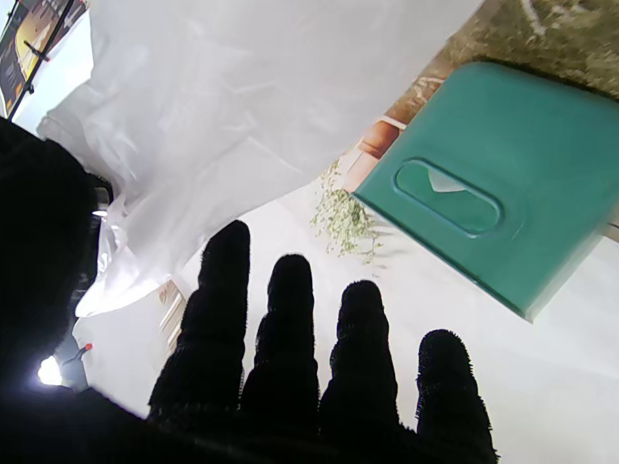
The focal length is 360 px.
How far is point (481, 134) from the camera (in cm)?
25.6
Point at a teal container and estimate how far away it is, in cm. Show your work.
Position in the image: (504, 177)
Opposite edges: (442, 258), (575, 88)
Size in pixels = sqrt((575 - 442)^2 + (258 - 88)^2) = 216 px
Actual size: about 14.2 cm
Distance from the camera = focal length * actual size / size in pixels = 360 * 14.2 / 216 = 23.7 cm
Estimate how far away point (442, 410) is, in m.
0.108
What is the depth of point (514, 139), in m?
0.243
